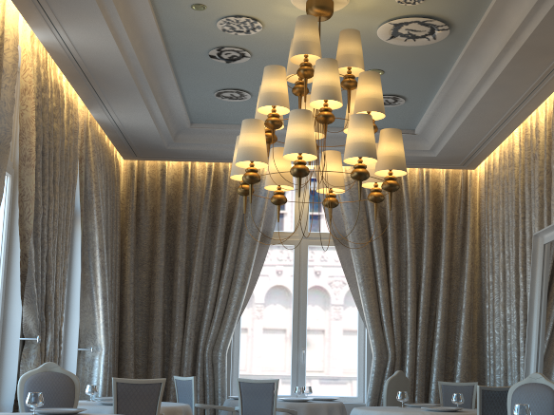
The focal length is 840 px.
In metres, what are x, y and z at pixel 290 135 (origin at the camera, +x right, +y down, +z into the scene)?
(0.10, -0.53, 6.25)

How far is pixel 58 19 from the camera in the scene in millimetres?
7139

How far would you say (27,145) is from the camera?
768 cm

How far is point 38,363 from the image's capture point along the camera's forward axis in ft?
25.9

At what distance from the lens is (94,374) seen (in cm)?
1029

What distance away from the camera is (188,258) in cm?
1184

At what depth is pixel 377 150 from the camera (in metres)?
6.75

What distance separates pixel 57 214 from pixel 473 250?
19.5ft

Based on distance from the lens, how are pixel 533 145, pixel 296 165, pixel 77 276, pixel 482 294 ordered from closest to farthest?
1. pixel 296 165
2. pixel 533 145
3. pixel 77 276
4. pixel 482 294

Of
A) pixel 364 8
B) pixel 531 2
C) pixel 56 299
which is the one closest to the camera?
pixel 531 2

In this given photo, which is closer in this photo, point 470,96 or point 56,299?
point 56,299

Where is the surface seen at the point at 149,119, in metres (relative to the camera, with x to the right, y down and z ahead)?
(-1.48, -1.03, 9.91)

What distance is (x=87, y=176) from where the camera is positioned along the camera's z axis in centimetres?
1008

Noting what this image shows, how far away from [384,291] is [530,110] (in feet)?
11.3

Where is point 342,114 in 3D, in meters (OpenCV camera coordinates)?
(0.81, -1.14, 10.38)

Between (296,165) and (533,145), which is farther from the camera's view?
(533,145)

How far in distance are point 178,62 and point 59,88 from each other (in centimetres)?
123

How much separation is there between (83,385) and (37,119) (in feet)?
12.4

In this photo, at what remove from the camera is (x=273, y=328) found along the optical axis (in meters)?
18.3

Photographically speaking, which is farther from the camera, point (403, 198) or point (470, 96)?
point (403, 198)

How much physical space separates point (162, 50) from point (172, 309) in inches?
170

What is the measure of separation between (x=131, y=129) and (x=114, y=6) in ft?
11.4

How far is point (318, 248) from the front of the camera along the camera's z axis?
18611mm
